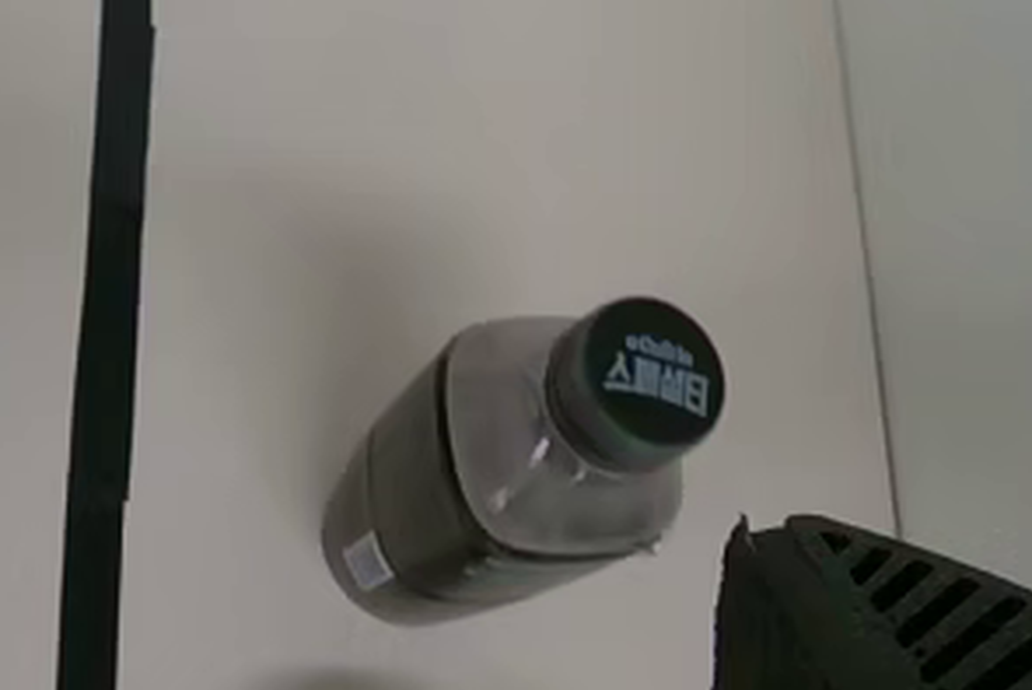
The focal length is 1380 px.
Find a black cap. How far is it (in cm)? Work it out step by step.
Location: (638, 387)
Opposite edges: (574, 445), (695, 324)
Size in pixels = sqrt((695 - 574)^2 + (445 - 324)^2) = 171 px
Real size ≈ 4.2 cm
Depth = focal length * real size / size in pixels = 1380 * 4.2 / 171 = 33.9 cm
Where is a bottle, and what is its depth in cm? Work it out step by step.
Location: (522, 471)
Opposite edges: (479, 328), (563, 580)
Size in pixels = sqrt((563 - 479)^2 + (580 - 328)^2) = 266 px
Real size ≈ 7.0 cm
Depth = focal length * real size / size in pixels = 1380 * 7.0 / 266 = 36.3 cm
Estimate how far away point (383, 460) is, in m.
0.40
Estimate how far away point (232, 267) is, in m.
0.48
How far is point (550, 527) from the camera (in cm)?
34.6
